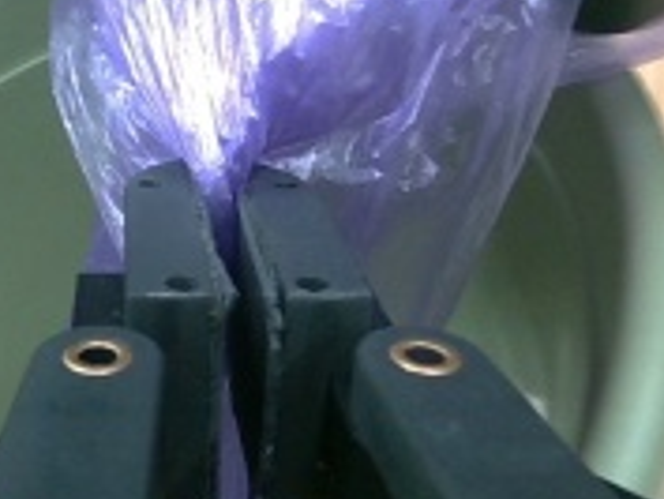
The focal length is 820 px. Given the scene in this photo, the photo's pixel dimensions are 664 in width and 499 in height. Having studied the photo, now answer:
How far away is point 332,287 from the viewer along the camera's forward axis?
0.276ft

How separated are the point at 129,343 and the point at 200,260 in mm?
15

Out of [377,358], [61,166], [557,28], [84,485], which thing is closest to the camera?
[84,485]

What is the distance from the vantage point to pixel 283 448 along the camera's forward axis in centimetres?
8.6

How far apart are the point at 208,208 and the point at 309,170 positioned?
1.7 centimetres

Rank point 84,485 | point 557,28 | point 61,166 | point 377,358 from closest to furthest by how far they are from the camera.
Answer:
1. point 84,485
2. point 377,358
3. point 557,28
4. point 61,166

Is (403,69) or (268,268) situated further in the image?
(403,69)

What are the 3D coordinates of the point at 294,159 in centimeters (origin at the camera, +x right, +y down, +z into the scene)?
(-0.6, -1.3, 11.7)

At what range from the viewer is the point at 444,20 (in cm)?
11.6

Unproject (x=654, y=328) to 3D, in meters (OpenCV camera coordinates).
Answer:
(0.042, 0.010, 0.122)

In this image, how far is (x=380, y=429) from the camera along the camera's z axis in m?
0.072

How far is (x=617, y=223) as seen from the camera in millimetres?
140

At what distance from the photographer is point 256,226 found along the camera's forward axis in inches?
3.74

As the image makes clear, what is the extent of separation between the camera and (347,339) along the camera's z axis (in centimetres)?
8.4

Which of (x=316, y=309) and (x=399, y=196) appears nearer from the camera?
(x=316, y=309)

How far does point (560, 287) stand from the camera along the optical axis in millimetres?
169

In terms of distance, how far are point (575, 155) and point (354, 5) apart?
0.201ft

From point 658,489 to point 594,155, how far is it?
6.7 cm

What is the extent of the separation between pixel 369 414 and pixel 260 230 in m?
0.028

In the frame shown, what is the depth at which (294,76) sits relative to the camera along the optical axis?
0.370 feet

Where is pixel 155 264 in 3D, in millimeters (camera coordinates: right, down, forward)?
(-19, 2, 84)

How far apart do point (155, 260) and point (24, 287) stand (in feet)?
0.627
